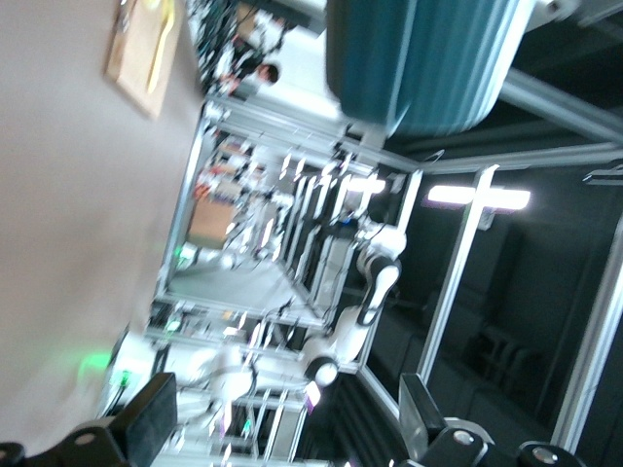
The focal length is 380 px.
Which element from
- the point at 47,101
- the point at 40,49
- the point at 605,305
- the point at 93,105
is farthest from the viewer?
the point at 605,305

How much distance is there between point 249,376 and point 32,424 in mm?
678

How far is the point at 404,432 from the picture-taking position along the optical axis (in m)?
0.140

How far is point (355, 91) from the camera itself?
0.178 metres

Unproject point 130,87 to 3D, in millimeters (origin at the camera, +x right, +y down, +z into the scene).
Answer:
(-279, -229, 569)

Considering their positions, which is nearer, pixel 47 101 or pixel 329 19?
pixel 329 19

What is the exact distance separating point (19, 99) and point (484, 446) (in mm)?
412

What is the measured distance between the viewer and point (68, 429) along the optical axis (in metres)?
0.792

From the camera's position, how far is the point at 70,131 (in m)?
0.438

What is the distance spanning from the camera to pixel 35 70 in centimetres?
33.5

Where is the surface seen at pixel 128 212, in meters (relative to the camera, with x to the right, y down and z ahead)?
(-0.419, -0.057, 0.843)

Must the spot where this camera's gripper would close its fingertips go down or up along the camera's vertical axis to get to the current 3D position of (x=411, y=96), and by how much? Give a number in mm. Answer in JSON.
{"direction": "up", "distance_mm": 127}

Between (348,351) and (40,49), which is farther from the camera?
(348,351)

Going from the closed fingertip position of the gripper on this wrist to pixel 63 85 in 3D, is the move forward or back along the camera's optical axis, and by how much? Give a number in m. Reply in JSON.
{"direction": "forward", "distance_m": 0.229}

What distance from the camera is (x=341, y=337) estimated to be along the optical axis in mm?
1262

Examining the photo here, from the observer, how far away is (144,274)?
1.358 meters

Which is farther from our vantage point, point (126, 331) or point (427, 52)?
point (126, 331)

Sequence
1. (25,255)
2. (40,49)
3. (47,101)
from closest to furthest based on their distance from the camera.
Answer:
1. (40,49)
2. (47,101)
3. (25,255)

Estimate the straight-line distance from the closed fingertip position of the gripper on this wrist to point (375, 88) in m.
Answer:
0.137

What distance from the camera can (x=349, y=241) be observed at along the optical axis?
122.0 cm

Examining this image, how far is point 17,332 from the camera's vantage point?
43.1cm

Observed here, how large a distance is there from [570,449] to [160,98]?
4.843ft

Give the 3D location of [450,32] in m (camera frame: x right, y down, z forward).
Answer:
(0.055, -0.084, 0.153)

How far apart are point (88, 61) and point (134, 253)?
70.8 centimetres

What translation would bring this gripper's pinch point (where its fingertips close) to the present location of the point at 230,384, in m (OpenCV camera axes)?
(-0.246, 0.385, 0.979)

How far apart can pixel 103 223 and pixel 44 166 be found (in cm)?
29.6

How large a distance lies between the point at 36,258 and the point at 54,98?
0.597 feet
